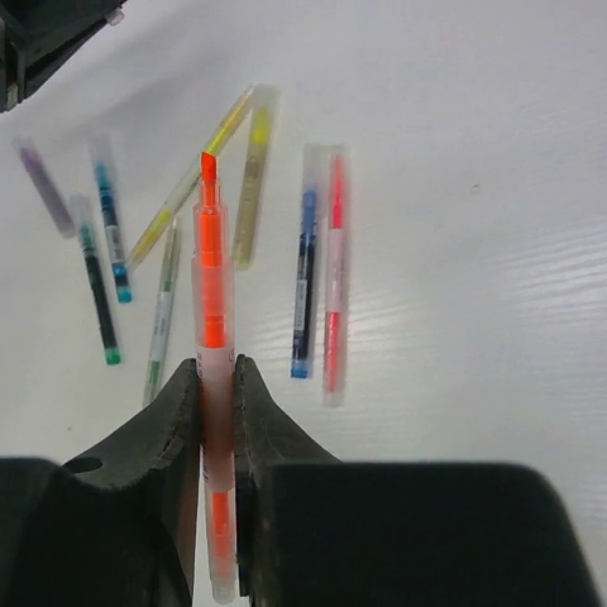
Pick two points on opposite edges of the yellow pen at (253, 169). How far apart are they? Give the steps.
Real size ~ 12.3 cm
Edges: (237, 268), (267, 85)
Size in pixels = sqrt((267 - 237)**2 + (268 - 85)**2) = 185 px
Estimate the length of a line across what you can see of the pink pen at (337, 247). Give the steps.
Real size ~ 14.9 cm
Edges: (334, 405), (339, 151)
Size in pixels = sqrt((339 - 334)**2 + (405 - 151)**2) = 254 px
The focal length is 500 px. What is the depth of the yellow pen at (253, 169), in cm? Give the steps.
Depth = focal length * real size / size in pixels = 500 * 12.3 / 185 = 33.2 cm
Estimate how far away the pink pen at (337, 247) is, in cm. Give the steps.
Depth = focal length * real size / size in pixels = 500 * 14.9 / 254 = 29.3 cm
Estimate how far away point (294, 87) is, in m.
0.318
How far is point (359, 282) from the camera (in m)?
0.284
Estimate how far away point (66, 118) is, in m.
0.422
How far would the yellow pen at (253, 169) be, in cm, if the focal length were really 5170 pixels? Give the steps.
Depth = focal length * real size / size in pixels = 5170 * 12.3 / 185 = 343.7 cm
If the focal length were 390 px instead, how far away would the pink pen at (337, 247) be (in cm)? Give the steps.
Depth = focal length * real size / size in pixels = 390 * 14.9 / 254 = 22.9 cm
